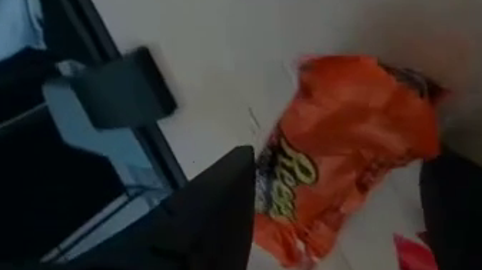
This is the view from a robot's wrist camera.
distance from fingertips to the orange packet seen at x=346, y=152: 16 mm.
